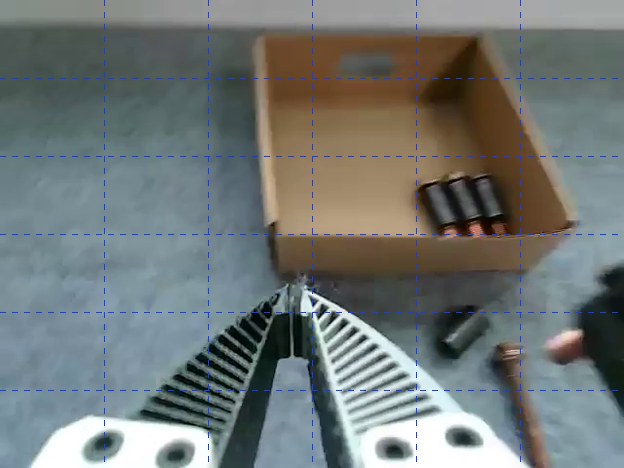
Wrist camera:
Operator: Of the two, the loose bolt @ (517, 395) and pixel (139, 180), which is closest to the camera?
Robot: loose bolt @ (517, 395)
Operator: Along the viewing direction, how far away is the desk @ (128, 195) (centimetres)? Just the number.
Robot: 30.9
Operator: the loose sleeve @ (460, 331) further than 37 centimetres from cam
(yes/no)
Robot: No.
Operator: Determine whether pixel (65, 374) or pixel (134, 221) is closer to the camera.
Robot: pixel (65, 374)
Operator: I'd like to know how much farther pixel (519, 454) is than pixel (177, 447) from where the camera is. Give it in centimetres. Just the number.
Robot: 17.6
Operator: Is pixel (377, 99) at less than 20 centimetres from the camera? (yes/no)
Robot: No.
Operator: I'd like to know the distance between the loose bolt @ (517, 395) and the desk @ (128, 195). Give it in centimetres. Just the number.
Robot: 27.8
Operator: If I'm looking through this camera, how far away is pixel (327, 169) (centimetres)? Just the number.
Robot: 34.6
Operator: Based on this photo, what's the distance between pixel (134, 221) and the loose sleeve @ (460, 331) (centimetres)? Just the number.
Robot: 22.1
